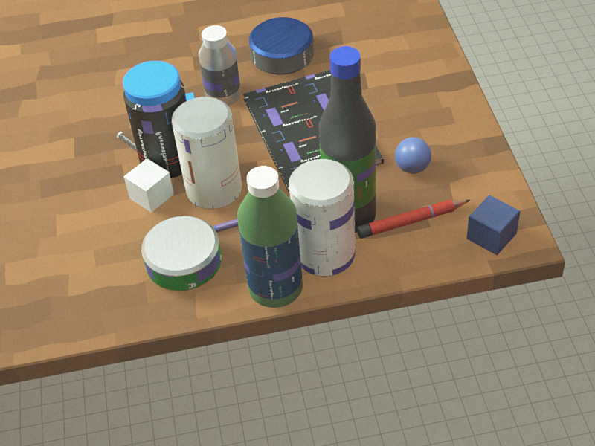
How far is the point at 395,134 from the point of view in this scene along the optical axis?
124.5 cm

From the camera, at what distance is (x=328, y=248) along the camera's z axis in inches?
41.95

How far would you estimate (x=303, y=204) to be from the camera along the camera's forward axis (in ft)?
3.352

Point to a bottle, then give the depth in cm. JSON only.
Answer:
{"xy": [350, 131], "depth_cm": 103.3}

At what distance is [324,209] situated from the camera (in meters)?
1.020

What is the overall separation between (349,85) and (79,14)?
0.595 metres

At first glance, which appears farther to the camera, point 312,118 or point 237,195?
point 312,118

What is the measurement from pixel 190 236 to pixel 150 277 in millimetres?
63

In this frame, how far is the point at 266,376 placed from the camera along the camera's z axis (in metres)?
1.922

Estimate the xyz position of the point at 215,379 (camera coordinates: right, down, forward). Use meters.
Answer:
(-0.156, 0.297, 1.924)

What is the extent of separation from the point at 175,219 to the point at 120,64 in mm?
335

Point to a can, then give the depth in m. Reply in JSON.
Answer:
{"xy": [207, 152], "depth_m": 1.107}

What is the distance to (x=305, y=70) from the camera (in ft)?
4.383

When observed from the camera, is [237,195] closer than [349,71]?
No

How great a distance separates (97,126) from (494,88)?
4.464 ft

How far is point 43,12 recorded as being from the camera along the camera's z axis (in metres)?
1.454

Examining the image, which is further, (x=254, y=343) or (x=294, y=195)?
(x=254, y=343)

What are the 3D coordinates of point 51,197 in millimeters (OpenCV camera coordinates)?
(-293, -31, 1209)

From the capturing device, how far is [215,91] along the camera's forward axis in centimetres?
128.1
